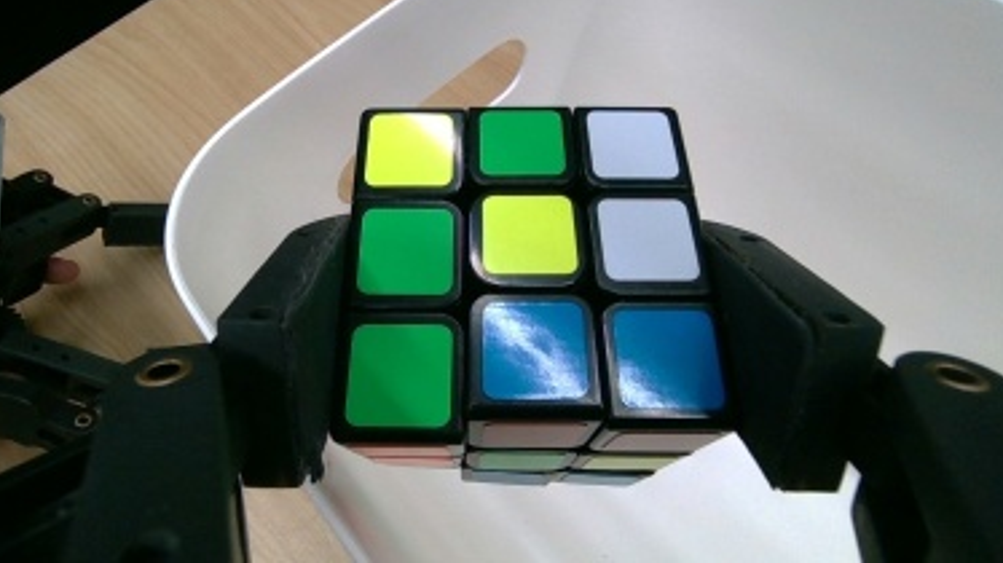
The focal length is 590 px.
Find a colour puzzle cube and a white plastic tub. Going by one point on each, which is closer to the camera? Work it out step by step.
Colour puzzle cube: pixel (532, 365), depth ~ 8.3 cm
White plastic tub: pixel (843, 68), depth ~ 17.0 cm
Comparison: 8.3 < 17.0
Answer: colour puzzle cube
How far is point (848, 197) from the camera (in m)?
0.195
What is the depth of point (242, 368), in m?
0.068
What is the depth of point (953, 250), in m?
0.180
